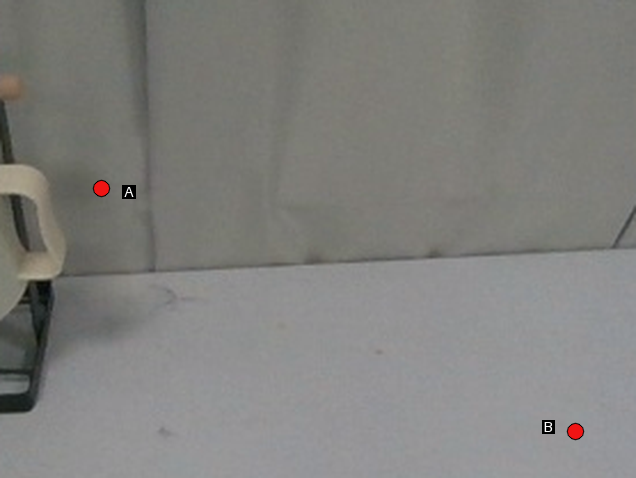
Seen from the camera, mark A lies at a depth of 59.1 centimetres.
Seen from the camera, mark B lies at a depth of 51.1 centimetres.
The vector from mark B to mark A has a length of 32.5 centimetres.
